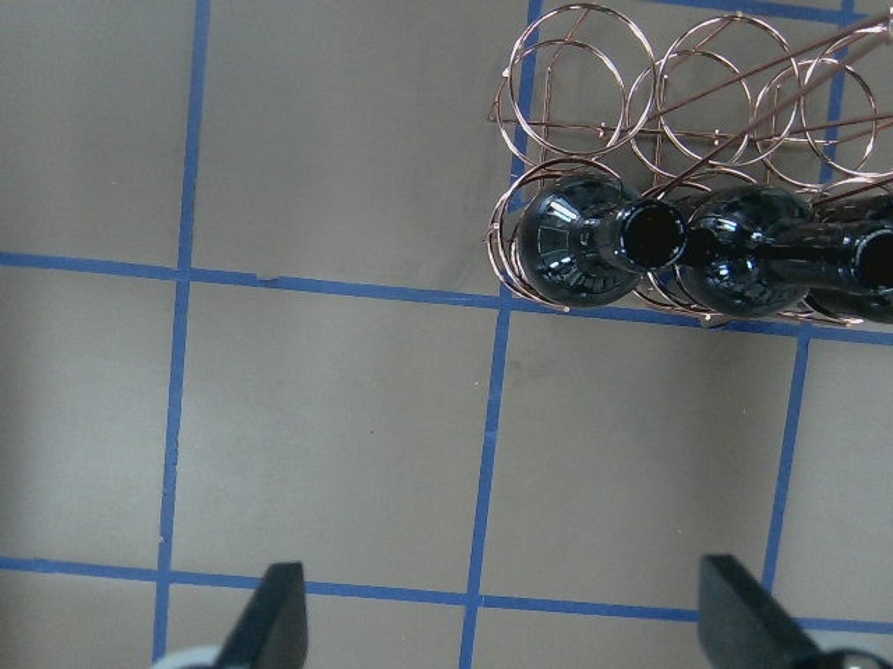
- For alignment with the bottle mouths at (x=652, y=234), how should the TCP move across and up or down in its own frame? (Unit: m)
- Move the gripper 0.064 meters right and 0.088 meters up.
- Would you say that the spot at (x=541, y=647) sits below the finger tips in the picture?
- Yes.
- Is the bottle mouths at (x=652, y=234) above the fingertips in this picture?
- Yes.
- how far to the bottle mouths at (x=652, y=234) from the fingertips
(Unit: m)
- 0.142 meters away.
